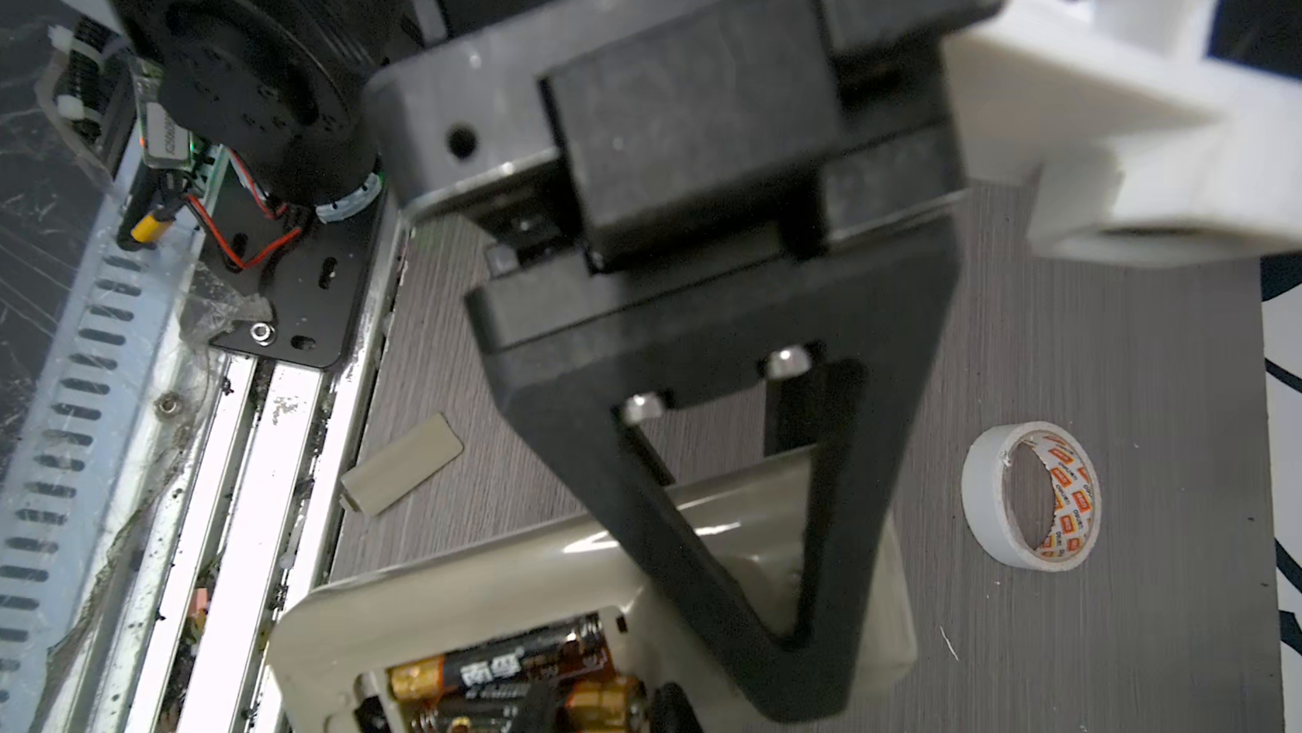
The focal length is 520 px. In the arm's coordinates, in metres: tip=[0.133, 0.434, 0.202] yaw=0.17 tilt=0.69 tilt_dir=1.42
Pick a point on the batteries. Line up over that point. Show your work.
Batteries: at (511, 662)
Where the gripper would land: (598, 703)
Offset right in the image ≈ -0.015 m
Offset up in the image ≈ 0.005 m
Image right, in the arm's axes = (cos(yaw), sin(yaw)) = (cos(0.17), sin(0.17)) = (0.986, 0.169)
Image up, in the arm's axes = (-sin(yaw), cos(yaw)) = (-0.169, 0.986)
Move = offset right × image right + offset up × image up = -0.015 × (0.986, 0.169) + 0.005 × (-0.169, 0.986) = (-0.016, 0.002) m
Target = tip + move = (0.133, 0.434) + (-0.016, 0.002) = (0.117, 0.436) m
Distance to move = √((-0.016)² + 0.002²) = 0.016 m
Already lined up (within 0.02 m)? 0.016 < 0.02, so yes
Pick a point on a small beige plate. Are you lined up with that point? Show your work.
Small beige plate: at (400, 464)
Where the gripper would land: (598, 703)
Offset right in the image ≈ -0.058 m
Offset up in the image ≈ 0.057 m
Image right, in the arm's axes = (cos(yaw), sin(yaw)) = (cos(0.17), sin(0.17)) = (0.986, 0.169)
Image up, in the arm's axes = (-sin(yaw), cos(yaw)) = (-0.169, 0.986)
Move = offset right × image right + offset up × image up = -0.058 × (0.986, 0.169) + 0.057 × (-0.169, 0.986) = (-0.067, 0.046) m
Target = tip + move = (0.133, 0.434) + (-0.067, 0.046) = (0.066, 0.480) m
Distance to move = √((-0.067)² + 0.046²) = 0.081 m
Lined up (within 0.02 m)? 0.081 ≥ 0.02, so no
